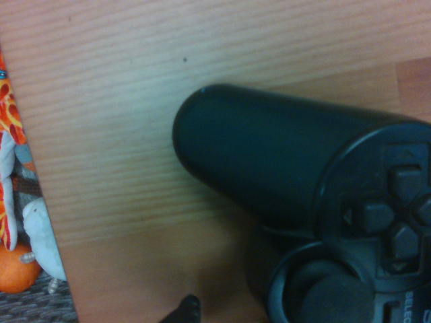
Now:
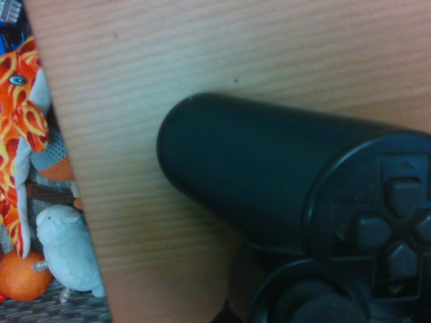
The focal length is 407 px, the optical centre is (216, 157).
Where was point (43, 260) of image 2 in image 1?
[30, 251]
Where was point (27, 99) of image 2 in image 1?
[9, 93]
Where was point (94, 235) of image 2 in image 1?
[57, 211]
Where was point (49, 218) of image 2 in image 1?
[35, 210]
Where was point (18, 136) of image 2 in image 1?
[2, 130]
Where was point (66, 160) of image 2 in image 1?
hidden
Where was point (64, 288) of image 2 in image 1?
[52, 279]
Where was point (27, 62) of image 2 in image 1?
hidden
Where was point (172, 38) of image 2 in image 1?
[124, 20]
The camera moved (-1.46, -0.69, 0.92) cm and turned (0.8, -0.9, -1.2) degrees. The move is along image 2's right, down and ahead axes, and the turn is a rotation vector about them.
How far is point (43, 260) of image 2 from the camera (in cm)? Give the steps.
Match in image 1: (30, 251)
Lens distortion: small
Corrected for the turn = (30, 251) rotated by (-0.8, 0.9, 1.2) degrees = (35, 252)
Shift in x = 35 - 43 = -8 px, too small to triangulate
Estimated depth ≈ 57.5 cm
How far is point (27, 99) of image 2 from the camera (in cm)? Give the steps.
Match in image 1: (9, 93)
Lens distortion: small
Corrected for the turn = (9, 93) rotated by (-0.8, 0.9, 1.2) degrees = (19, 95)
Shift in x = 19 - 27 = -8 px, too small to triangulate
Estimated depth ≈ 50.6 cm
